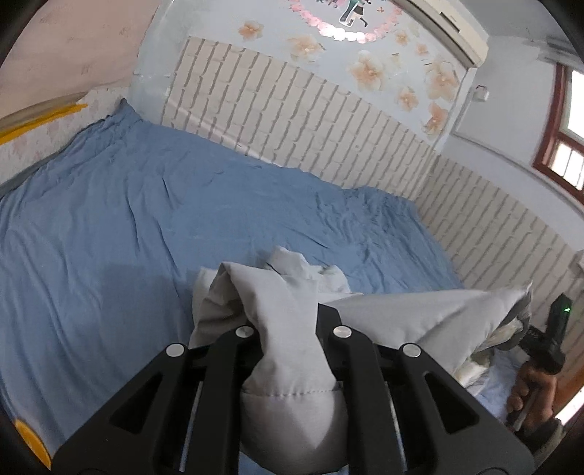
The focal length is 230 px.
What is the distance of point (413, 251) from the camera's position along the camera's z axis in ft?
3.483

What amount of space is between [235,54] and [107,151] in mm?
837

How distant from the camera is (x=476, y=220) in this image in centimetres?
104.3

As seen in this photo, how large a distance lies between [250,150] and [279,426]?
1.358 m

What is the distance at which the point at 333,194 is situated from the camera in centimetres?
126.7

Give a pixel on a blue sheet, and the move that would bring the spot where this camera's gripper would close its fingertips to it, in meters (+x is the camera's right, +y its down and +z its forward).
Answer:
(110, 226), offset (-0.452, -0.057, 0.292)

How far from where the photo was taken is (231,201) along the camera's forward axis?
0.745 m

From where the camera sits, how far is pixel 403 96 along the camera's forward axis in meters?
1.165

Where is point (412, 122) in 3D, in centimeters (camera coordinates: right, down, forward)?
(83.6, -79.1, 127.7)

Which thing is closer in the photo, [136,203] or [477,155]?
[136,203]

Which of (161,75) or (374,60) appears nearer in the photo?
(161,75)

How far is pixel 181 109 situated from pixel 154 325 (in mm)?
1216

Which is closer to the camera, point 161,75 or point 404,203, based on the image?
point 161,75

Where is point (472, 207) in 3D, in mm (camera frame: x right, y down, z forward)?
(1146, -178, 1095)

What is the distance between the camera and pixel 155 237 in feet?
1.549

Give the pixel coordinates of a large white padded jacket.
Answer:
(401, 310)

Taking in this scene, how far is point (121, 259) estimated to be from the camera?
1.237ft

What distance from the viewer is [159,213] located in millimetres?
540

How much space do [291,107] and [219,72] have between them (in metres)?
0.472
